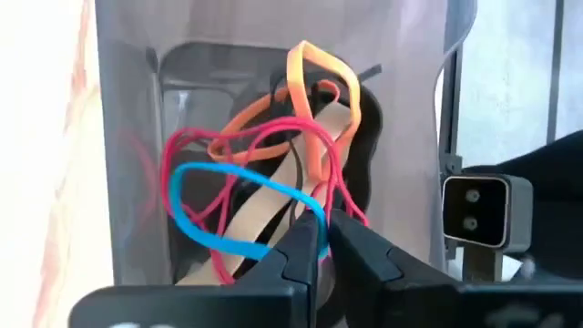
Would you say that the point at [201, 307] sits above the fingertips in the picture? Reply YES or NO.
NO.

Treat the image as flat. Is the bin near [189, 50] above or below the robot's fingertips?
In the image, the bin near [189, 50] is above the robot's fingertips.

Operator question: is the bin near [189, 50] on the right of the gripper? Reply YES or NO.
NO.

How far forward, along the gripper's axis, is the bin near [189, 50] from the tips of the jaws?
70 mm along the approach axis.

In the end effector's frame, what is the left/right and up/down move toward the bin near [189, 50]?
It's 66 mm left and 60 mm up.

